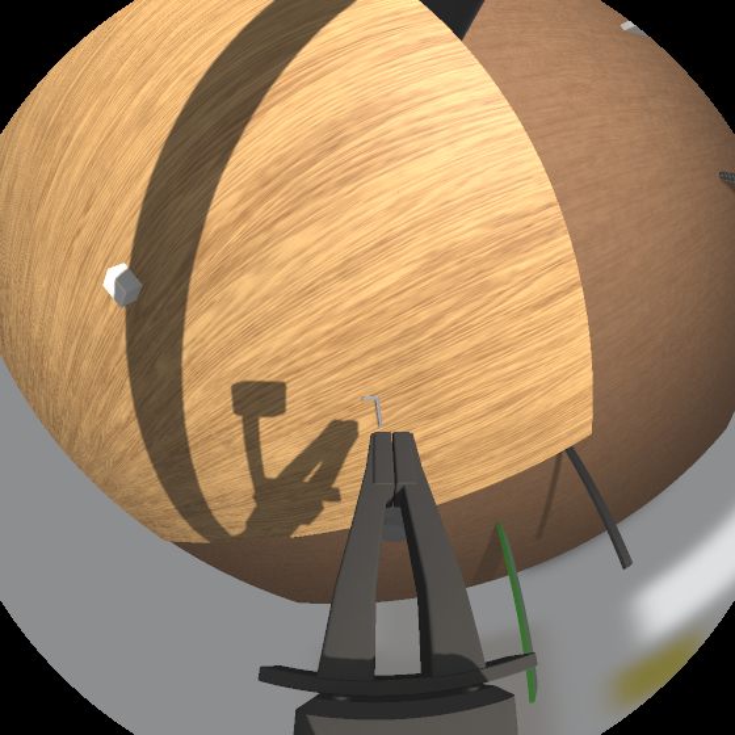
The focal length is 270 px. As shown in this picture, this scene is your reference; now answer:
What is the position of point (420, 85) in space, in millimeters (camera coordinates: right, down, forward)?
(34, -180, 103)

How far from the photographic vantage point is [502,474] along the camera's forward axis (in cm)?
28.1

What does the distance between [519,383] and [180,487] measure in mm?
493

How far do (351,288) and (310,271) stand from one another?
3.0 centimetres

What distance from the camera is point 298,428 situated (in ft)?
0.813

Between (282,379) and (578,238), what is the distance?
1145 mm

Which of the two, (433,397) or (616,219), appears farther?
(616,219)

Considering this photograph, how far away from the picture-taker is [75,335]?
7.92 inches

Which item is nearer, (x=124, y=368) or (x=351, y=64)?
(x=351, y=64)

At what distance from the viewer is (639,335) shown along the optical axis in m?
0.908

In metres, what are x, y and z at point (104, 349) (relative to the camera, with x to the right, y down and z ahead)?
(-0.310, -0.021, 0.211)

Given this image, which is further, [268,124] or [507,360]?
[507,360]

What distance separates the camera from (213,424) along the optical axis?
9.99 inches

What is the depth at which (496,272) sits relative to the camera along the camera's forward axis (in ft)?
0.550

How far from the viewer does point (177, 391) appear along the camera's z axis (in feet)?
0.767

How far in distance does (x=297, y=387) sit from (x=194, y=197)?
17.6cm

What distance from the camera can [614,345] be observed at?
95.3 centimetres

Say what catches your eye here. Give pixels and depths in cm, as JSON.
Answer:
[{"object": "hex key", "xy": [377, 406], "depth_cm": 22.6}, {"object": "block", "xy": [122, 285], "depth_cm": 15.4}]
